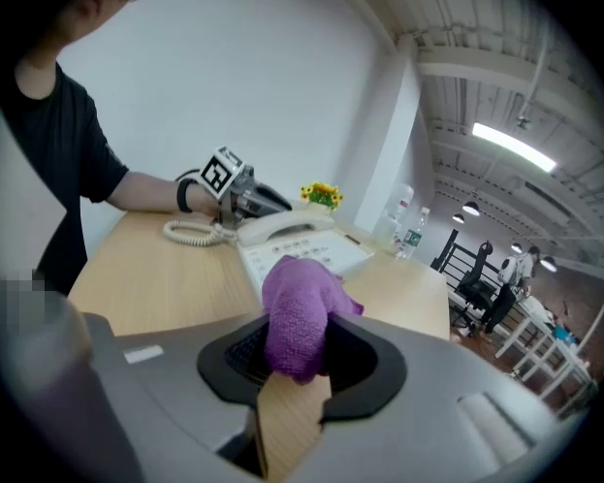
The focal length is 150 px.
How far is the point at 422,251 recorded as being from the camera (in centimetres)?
414.0

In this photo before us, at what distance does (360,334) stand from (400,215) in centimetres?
204.2

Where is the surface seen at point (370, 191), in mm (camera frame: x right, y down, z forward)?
(605, -441, 1173)

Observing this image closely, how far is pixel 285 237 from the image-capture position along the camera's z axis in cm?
26.6

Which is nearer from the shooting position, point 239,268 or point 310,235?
point 239,268

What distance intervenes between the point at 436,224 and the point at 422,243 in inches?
32.81

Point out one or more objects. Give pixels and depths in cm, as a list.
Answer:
- phone (304, 241): 26.0 cm
- cloth (298, 316): 7.5 cm

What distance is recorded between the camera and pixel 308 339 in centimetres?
7.0

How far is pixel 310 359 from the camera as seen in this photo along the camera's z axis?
67 mm

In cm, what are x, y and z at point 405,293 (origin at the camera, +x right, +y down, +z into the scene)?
(24.3, 12.3, 28.8)

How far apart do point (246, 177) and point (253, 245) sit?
149mm

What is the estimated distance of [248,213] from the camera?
1.045 ft

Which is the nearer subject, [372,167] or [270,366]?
[270,366]

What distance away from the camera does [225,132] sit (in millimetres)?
628

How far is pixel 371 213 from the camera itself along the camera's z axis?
1.354 m

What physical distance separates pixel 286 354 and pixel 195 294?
13.9 centimetres

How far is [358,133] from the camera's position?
108.3cm

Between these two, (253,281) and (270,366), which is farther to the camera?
(253,281)
